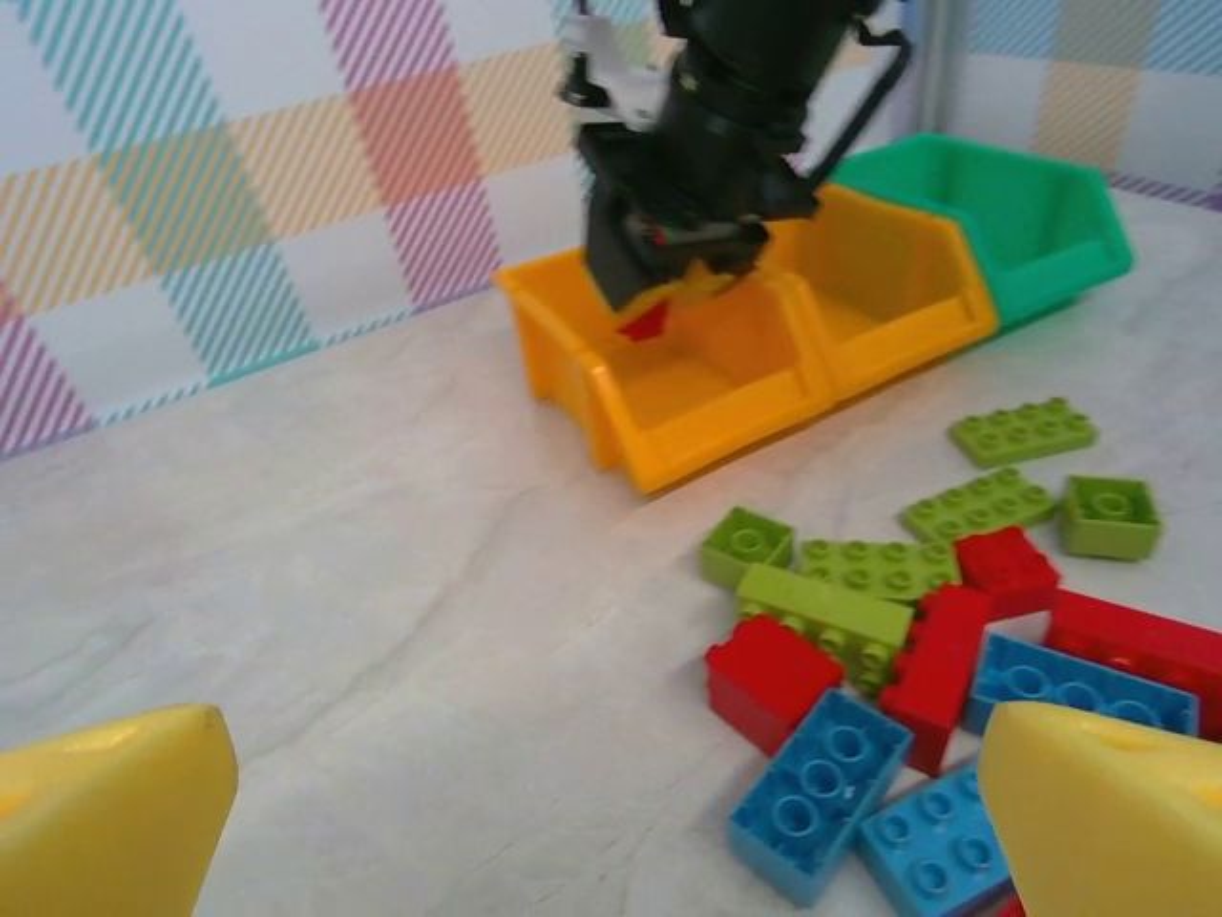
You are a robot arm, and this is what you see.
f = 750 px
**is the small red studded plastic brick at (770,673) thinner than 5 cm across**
Yep

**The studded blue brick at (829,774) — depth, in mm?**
I'd say 247 mm.

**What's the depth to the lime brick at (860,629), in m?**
The camera is 0.276 m from the lime brick at (860,629).

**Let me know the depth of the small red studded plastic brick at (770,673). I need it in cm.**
Estimated at 26.7 cm.

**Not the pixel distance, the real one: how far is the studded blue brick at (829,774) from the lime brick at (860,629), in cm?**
5.5 cm

